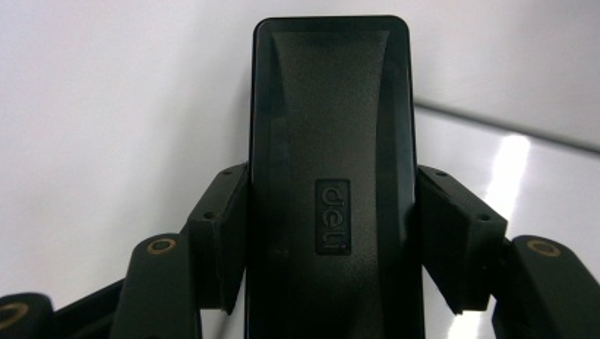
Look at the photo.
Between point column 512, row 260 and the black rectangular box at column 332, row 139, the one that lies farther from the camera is the black rectangular box at column 332, row 139.
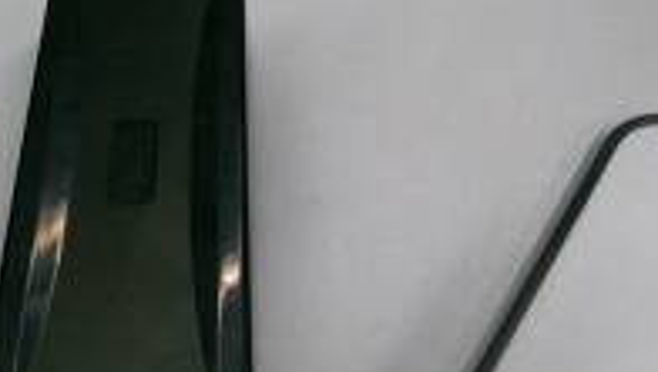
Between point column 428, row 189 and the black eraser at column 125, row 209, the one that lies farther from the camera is point column 428, row 189.
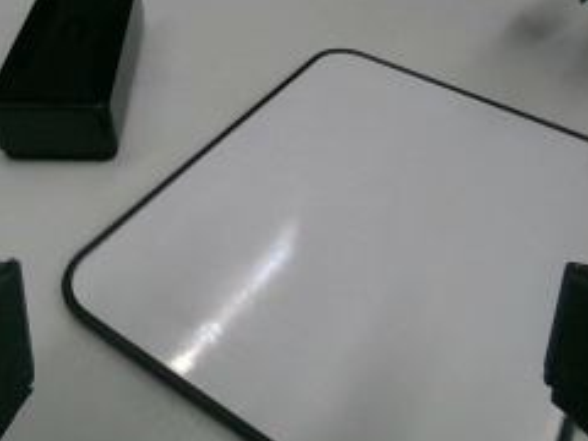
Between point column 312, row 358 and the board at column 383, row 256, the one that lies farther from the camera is the board at column 383, row 256.
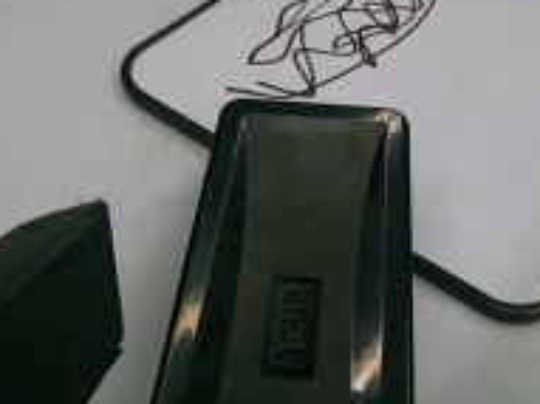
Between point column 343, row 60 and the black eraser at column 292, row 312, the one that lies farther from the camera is point column 343, row 60.
